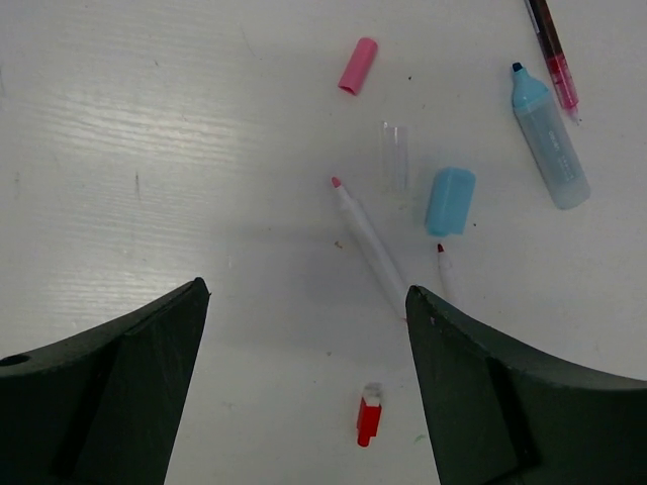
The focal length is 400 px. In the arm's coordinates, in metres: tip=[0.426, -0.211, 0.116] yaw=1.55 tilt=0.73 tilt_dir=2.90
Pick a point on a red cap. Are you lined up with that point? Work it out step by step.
Red cap: pixel (351, 81)
Spot straight below the gripper: (282, 245)
Gap right in the picture ≈ 0.040 m
Gap up in the picture ≈ 0.099 m
Picture right, in the arm's axes = (cos(yaw), sin(yaw)) = (cos(1.55), sin(1.55)) = (0.021, 1.000)
Picture up, in the arm's axes = (-sin(yaw), cos(yaw)) = (-1.000, 0.021)
Move = gap right × picture right + gap up × picture up = 0.040 × (0.021, 1.000) + 0.099 × (-1.000, 0.021) = (-0.098, 0.042) m
Goal = tip + move = (0.426, -0.211) + (-0.098, 0.042) = (0.328, -0.169) m
Distance to move = √((-0.098)² + 0.042²) = 0.107 m
Lined up (within 0.02 m)? 0.107 ≥ 0.02, so no
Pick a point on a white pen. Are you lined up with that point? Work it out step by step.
White pen: pixel (446, 268)
Spot straight below the gripper: (282, 245)
Gap right in the picture ≈ 0.111 m
Gap up in the picture ≈ -0.018 m
Picture right, in the arm's axes = (cos(yaw), sin(yaw)) = (cos(1.55), sin(1.55)) = (0.021, 1.000)
Picture up, in the arm's axes = (-sin(yaw), cos(yaw)) = (-1.000, 0.021)
Move = gap right × picture right + gap up × picture up = 0.111 × (0.021, 1.000) + (-0.018) × (-1.000, 0.021) = (0.020, 0.111) m
Goal = tip + move = (0.426, -0.211) + (0.020, 0.111) = (0.446, -0.100) m
Distance to move = √(0.020² + 0.111²) = 0.113 m
Lined up (within 0.02 m)? 0.113 ≥ 0.02, so no
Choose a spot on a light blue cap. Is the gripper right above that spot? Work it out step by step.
Light blue cap: pixel (452, 191)
Spot straight below the gripper: (282, 245)
Gap right in the picture ≈ 0.104 m
Gap up in the picture ≈ 0.035 m
Picture right, in the arm's axes = (cos(yaw), sin(yaw)) = (cos(1.55), sin(1.55)) = (0.021, 1.000)
Picture up, in the arm's axes = (-sin(yaw), cos(yaw)) = (-1.000, 0.021)
Move = gap right × picture right + gap up × picture up = 0.104 × (0.021, 1.000) + 0.035 × (-1.000, 0.021) = (-0.033, 0.105) m
Goal = tip + move = (0.426, -0.211) + (-0.033, 0.105) = (0.393, -0.106) m
Distance to move = √((-0.033)² + 0.105²) = 0.110 m
Lined up (within 0.02 m)? 0.110 ≥ 0.02, so no
